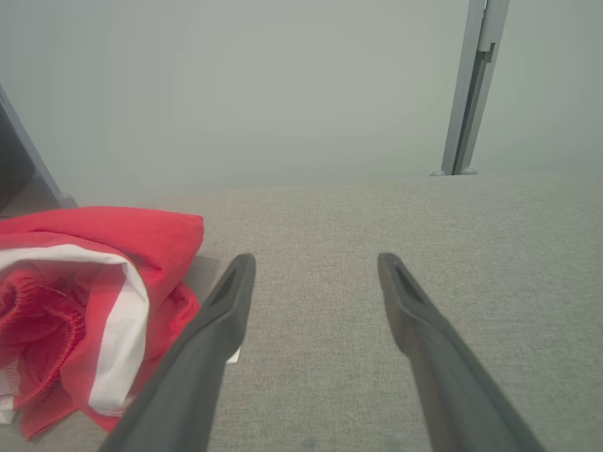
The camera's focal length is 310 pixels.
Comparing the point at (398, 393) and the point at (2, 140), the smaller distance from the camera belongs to the point at (398, 393).
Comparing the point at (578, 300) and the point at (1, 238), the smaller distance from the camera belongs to the point at (1, 238).
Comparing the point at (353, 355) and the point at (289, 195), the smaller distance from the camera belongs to the point at (353, 355).
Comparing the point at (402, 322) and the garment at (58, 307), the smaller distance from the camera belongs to the point at (402, 322).
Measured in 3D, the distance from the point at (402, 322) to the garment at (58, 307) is 22.1 centimeters.
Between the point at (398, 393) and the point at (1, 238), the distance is 25.8 centimeters.
